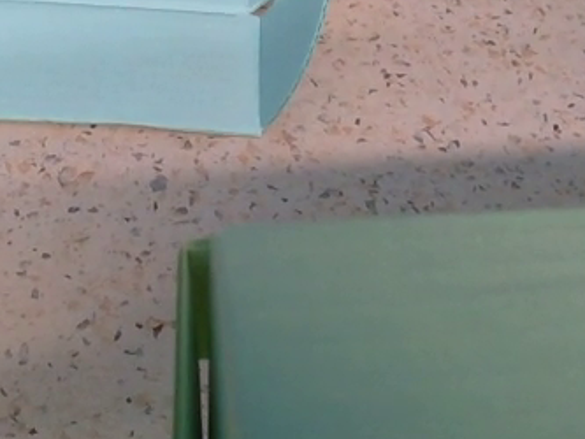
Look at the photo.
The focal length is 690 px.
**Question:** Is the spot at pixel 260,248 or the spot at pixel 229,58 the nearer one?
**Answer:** The spot at pixel 260,248, it seems.

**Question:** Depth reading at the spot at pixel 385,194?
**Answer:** 182 mm or so.

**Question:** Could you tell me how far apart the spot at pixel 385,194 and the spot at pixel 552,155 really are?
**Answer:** ~51 mm

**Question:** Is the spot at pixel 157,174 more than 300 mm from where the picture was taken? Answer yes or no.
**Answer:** no

